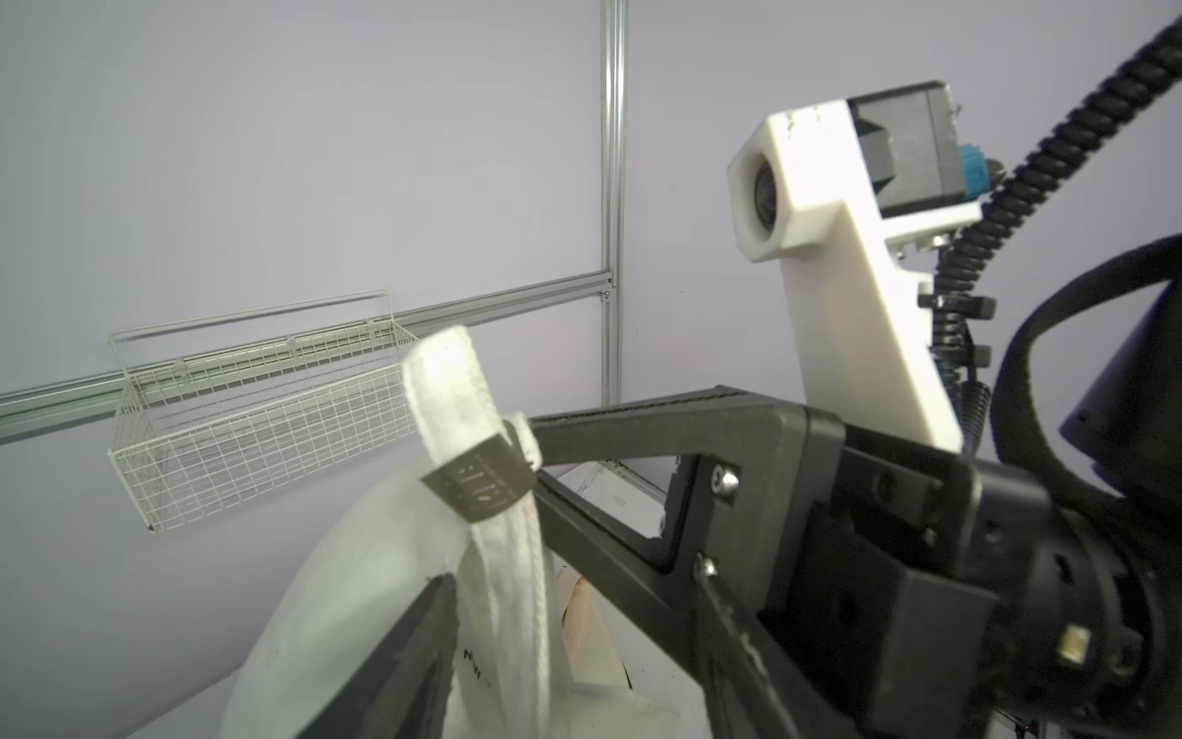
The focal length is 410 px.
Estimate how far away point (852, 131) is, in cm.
10.1
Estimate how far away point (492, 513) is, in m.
0.092
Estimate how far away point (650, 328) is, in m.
0.831
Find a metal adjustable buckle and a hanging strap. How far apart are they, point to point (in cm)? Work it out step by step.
Metal adjustable buckle: at (479, 491), depth ≈ 9.1 cm
Hanging strap: at (512, 615), depth ≈ 9.2 cm
Gap across the image ≈ 2.7 cm
Depth gap = 9.2 - 9.1 = 0.1 cm
Straight-line distance = sqrt(gap across the image^2 + depth gap^2) = sqrt(2.7^2 + 0.1^2) = 2.7 cm
